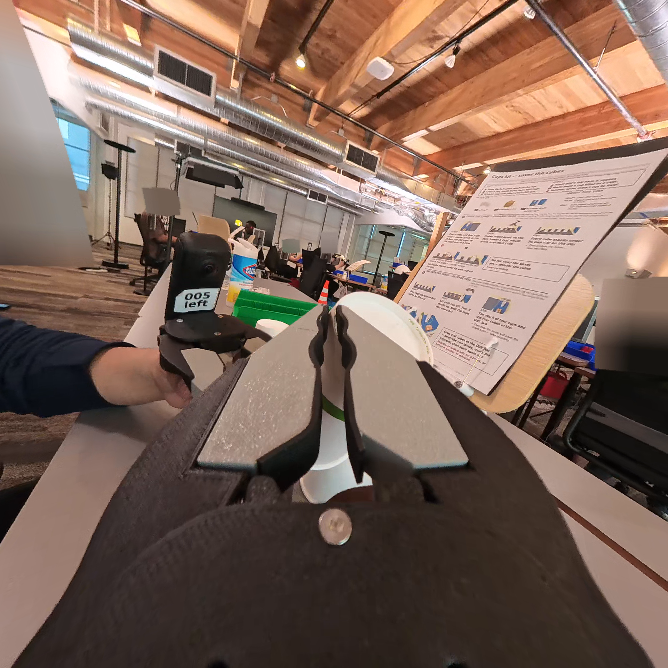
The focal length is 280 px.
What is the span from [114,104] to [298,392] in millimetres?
7390

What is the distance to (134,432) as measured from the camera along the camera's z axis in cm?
33.5

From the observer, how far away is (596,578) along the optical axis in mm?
292

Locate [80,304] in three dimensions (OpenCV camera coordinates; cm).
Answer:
(-254.4, -29.9, 281.7)

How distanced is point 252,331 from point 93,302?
3651 millimetres

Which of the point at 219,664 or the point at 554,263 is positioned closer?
the point at 219,664

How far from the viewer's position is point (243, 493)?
0.059 meters

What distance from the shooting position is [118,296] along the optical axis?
11.038 feet

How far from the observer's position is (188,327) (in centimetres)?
26.2

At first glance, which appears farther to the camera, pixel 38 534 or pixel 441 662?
pixel 38 534

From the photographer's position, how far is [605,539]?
0.352 meters

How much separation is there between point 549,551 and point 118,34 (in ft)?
20.135

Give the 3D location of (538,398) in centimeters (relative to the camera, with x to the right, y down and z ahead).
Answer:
(248.8, 78.9, 340.6)

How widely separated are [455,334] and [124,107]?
7225mm

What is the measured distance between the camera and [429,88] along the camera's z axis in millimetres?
3759

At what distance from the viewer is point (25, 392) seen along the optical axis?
0.340m

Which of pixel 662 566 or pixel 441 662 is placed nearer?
pixel 441 662

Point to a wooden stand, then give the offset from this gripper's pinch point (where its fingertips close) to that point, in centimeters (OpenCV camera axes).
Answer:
(555, 342), offset (30.0, 2.6, 22.6)
